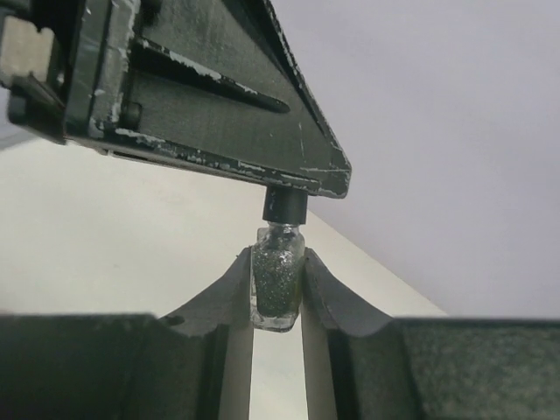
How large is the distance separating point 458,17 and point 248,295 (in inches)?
25.68

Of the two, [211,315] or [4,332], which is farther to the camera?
[211,315]

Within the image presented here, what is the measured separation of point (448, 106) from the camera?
2.061 feet

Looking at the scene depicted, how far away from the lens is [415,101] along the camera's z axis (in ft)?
2.120

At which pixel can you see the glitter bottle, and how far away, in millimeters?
[278,293], 124 millimeters

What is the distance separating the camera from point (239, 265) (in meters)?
0.118

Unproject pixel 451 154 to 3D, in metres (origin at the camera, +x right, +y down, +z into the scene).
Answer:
(0.335, -0.118, 0.670)

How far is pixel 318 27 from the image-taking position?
646 mm

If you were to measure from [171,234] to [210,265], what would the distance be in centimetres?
9.1

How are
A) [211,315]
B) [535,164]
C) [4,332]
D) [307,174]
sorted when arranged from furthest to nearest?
[535,164] > [307,174] > [211,315] > [4,332]

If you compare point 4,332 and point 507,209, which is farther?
point 507,209

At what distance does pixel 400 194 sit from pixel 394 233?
0.343 feet

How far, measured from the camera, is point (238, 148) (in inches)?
3.91

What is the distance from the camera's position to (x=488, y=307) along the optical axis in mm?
814

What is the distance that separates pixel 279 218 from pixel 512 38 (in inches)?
24.75

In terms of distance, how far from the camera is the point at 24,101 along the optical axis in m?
0.079

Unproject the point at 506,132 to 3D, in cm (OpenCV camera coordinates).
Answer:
(40.8, -14.8, 61.4)

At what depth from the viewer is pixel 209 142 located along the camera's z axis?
0.306ft
